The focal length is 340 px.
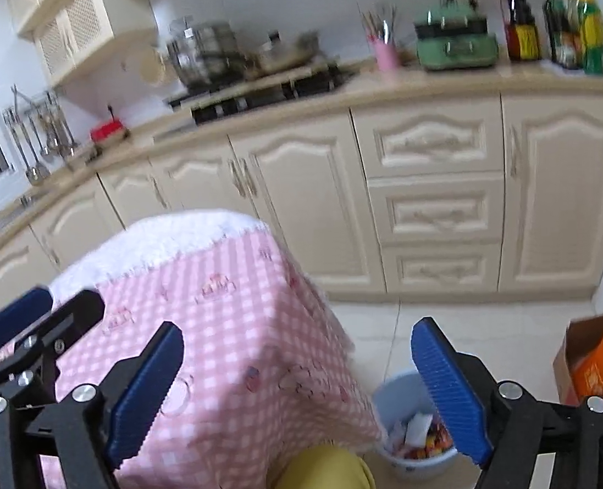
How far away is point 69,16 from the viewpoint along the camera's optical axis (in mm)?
1155

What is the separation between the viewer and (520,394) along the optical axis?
0.229ft

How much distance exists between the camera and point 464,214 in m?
0.907

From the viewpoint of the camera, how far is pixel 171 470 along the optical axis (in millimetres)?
232

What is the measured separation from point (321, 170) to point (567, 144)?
2.370ft

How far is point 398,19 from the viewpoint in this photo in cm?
107.5

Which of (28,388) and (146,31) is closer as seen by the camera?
(28,388)

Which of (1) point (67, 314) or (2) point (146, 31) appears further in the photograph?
(2) point (146, 31)

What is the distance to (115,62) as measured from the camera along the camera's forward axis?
1609mm

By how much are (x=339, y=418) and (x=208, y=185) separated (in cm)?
94.9

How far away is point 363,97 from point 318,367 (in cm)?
68.4

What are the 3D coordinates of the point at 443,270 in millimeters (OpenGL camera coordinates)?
(471, -90, -1055)

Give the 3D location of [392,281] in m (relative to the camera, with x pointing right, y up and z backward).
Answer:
(0.319, -0.132, -1.163)

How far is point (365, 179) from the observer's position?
95.8 cm

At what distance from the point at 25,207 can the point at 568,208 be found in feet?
7.206

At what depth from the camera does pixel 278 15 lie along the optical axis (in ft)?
3.987

